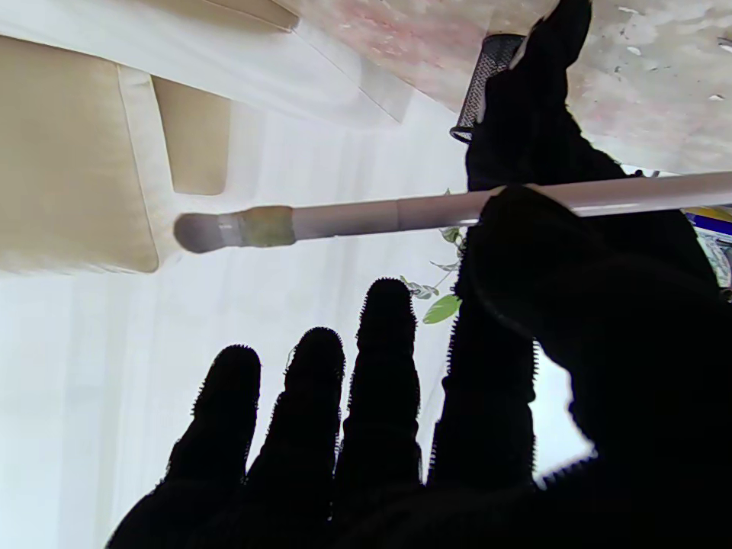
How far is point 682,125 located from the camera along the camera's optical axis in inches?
18.85

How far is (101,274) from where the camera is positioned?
0.449 metres

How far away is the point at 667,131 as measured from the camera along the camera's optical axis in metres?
0.518

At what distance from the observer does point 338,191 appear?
2.233 feet

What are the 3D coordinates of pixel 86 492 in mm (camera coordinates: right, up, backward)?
(-329, -257, -493)

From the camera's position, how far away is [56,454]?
458 mm

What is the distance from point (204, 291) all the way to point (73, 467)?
243 mm

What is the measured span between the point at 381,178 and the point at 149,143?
0.399m

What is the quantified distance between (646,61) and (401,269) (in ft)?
1.864

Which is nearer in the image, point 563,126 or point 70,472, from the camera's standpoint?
point 563,126

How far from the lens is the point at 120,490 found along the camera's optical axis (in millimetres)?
524

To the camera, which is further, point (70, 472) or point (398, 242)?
point (398, 242)

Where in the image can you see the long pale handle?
(433,209)

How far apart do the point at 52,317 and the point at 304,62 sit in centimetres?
43.0

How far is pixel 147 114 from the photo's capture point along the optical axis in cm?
44.4

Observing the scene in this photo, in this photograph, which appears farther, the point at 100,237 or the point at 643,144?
the point at 643,144

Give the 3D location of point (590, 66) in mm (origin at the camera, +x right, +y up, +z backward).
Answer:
(223, 206, -406)

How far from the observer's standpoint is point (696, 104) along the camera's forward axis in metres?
0.412
